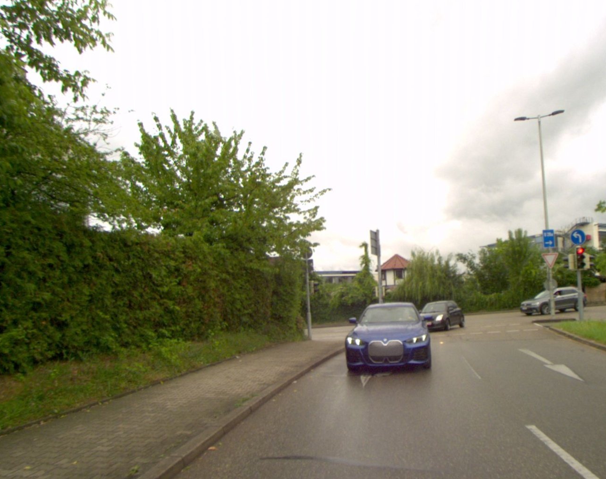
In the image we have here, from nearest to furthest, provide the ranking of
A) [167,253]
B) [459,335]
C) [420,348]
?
[420,348] < [167,253] < [459,335]

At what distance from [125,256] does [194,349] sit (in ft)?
10.3

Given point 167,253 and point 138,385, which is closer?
point 138,385

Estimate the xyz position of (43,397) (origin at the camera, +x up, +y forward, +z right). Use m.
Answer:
(-2.22, 6.16, -3.53)

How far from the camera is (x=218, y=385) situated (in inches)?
324

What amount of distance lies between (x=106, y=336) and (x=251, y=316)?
6.22 metres

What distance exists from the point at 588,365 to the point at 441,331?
11831 millimetres

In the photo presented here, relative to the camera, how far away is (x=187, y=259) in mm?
11084

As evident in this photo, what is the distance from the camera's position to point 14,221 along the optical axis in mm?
7067

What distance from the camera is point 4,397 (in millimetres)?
6065

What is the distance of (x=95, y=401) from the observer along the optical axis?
265 inches

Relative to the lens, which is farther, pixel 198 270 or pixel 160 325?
pixel 198 270

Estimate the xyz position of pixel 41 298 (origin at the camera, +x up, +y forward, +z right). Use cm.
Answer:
(-93, 685, -382)

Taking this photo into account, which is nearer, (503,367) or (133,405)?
(133,405)

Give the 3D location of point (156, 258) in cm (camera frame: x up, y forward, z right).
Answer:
(-50, 1020, -321)

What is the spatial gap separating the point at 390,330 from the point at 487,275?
137ft

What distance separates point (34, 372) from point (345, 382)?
17.2 feet

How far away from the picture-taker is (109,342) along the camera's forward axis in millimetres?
8213

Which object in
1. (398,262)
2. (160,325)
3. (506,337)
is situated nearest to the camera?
(160,325)

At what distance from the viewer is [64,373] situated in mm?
7256

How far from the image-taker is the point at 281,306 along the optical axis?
16.6 meters

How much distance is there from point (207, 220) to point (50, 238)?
28.8 ft

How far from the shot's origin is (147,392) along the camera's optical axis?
763 centimetres
